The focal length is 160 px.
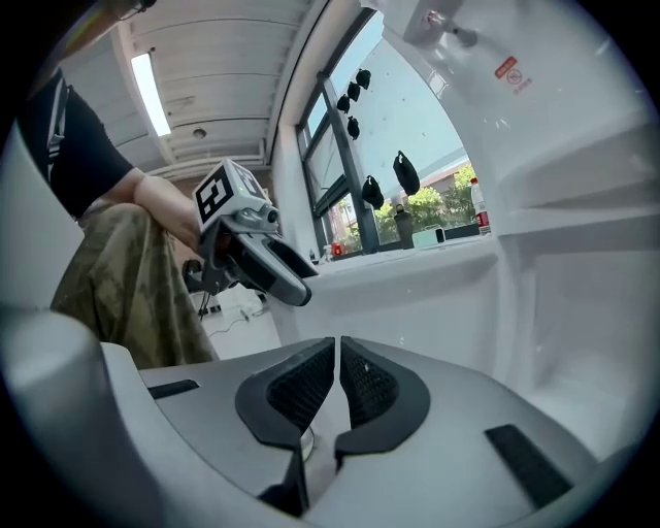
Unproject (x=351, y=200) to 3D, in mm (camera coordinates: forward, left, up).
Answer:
(1334, -122, 536)

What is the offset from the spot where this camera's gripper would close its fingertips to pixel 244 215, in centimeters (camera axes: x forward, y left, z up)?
(5.5, 10.0, 10.6)

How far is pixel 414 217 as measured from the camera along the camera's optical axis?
85.9 centimetres

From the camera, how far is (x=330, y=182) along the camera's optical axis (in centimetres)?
151.2

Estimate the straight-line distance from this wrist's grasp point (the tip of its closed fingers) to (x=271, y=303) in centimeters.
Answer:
9.2

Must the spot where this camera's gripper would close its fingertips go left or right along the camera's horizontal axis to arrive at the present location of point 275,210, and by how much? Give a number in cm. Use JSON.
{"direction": "left", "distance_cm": 7.8}

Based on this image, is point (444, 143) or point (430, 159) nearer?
point (444, 143)

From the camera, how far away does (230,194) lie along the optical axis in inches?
5.41

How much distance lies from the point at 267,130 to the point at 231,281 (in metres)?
3.163

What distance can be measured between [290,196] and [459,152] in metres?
1.815

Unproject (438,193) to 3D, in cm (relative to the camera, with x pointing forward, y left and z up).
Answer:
(69.3, -52.6, 35.1)

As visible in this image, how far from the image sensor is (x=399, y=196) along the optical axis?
0.914m

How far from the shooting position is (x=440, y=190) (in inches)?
26.78

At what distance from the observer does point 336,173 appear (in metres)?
1.383

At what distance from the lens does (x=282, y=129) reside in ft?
6.074

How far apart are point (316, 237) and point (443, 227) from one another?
1522 mm

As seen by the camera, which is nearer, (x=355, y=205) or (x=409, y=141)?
(x=409, y=141)

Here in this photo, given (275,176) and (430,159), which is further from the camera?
(275,176)

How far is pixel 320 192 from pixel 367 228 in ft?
3.065

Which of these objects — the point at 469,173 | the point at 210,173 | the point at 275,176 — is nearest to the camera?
the point at 210,173

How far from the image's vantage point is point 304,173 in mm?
1949

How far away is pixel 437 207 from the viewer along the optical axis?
0.718 meters

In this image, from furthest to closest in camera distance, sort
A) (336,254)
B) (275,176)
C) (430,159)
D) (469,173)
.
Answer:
1. (275,176)
2. (336,254)
3. (430,159)
4. (469,173)

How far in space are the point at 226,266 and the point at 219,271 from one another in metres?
0.014

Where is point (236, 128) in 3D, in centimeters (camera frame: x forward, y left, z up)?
(185.5, 167.0, 219.9)

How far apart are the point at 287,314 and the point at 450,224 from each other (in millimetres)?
842
